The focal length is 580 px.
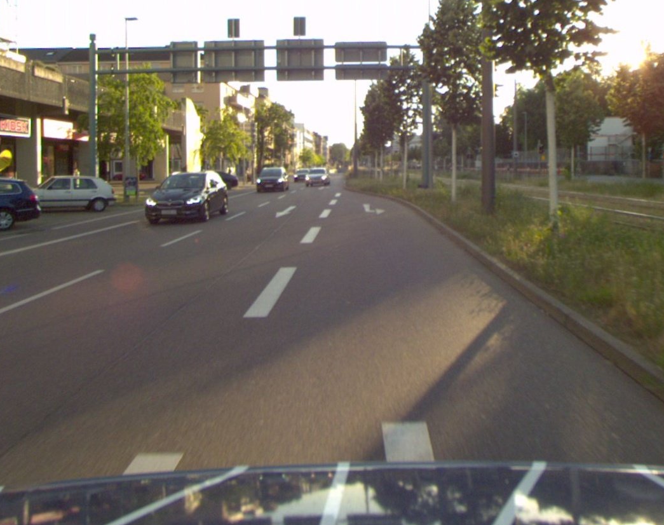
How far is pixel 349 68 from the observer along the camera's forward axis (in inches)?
1043

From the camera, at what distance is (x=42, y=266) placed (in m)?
10.9

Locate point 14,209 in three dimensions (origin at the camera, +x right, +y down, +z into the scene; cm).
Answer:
(-906, -158, 1677)

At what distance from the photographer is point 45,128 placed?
3190 cm

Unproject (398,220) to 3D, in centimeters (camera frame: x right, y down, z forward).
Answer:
(201, -129, 1709)

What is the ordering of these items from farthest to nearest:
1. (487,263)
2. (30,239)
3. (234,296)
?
(30,239)
(487,263)
(234,296)

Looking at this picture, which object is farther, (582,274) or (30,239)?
(30,239)

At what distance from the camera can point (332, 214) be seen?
1958 centimetres

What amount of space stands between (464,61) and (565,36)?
9.59m

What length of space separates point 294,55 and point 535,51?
58.5 ft

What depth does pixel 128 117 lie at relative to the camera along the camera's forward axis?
26.5m

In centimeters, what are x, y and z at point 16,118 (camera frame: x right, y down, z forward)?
(-1621, -747, 2939)

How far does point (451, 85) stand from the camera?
1761 cm

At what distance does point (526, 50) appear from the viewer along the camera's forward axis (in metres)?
8.64

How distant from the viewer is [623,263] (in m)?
8.25

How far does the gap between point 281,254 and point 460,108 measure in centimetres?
1010

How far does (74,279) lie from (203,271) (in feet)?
6.61

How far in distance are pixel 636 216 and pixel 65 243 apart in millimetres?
14739

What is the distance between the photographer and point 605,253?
27.7 ft

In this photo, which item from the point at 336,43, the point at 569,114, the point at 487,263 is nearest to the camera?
the point at 487,263

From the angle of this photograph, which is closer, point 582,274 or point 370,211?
point 582,274

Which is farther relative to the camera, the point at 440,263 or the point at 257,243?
the point at 257,243

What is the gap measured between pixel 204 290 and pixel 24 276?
3.70 metres
